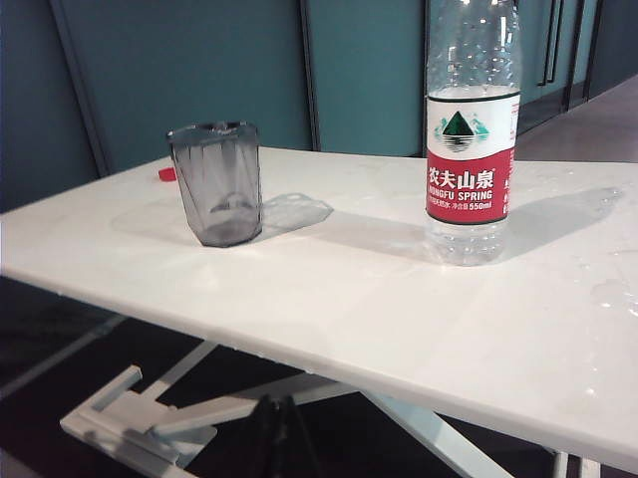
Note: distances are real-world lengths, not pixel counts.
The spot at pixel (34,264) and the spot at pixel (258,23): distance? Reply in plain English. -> Approximately 159.2 cm.
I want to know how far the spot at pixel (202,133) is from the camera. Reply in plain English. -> 40.9 cm or so.
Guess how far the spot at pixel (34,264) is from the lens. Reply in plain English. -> About 42.9 cm.
